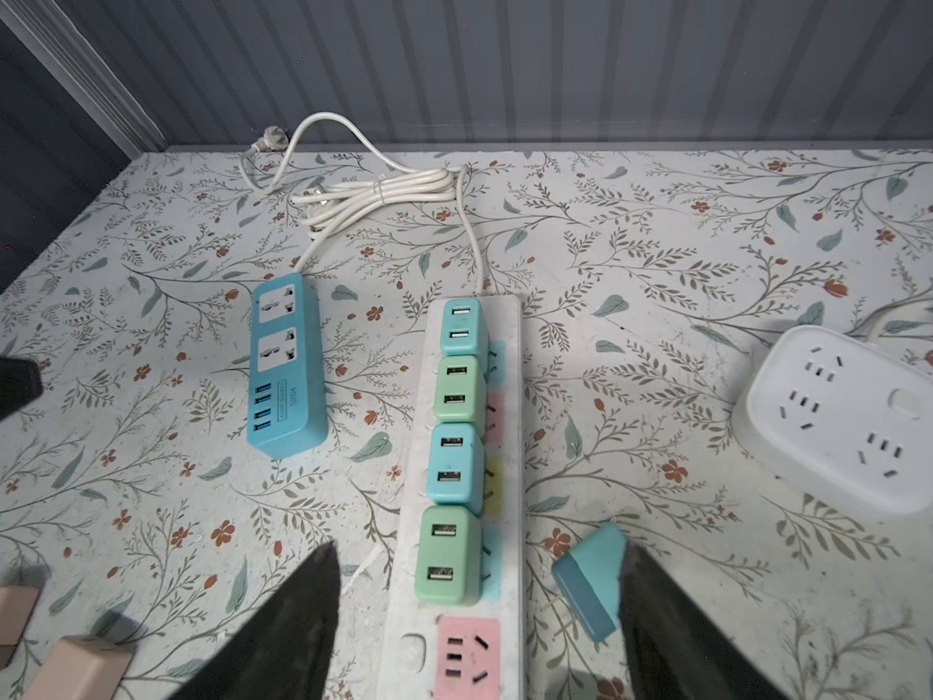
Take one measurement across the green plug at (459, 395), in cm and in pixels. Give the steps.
Physical span ≈ 4.0 cm
Edge pixels: (459, 422), (461, 355)
Span in the image = √((461 - 459)² + (422 - 355)²) = 67 px
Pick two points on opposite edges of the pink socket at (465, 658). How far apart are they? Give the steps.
Physical span ≈ 3.3 cm
Edge pixels: (437, 658), (500, 658)
Span in the image = 500 - 437 = 63 px
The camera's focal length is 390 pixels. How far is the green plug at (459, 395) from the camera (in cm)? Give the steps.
Depth = focal length · physical span / span in the image = 390 · 4.0 / 67 = 23.3 cm
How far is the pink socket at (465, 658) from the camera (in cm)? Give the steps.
Depth = focal length · physical span / span in the image = 390 · 3.3 / 63 = 20.4 cm
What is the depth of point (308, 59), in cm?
49.3
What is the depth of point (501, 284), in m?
0.371
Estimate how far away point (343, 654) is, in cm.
24.2
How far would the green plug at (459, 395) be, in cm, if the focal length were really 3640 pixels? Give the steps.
Depth = focal length · physical span / span in the image = 3640 · 4.0 / 67 = 217.3 cm
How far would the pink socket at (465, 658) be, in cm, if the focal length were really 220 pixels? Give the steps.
Depth = focal length · physical span / span in the image = 220 · 3.3 / 63 = 11.5 cm
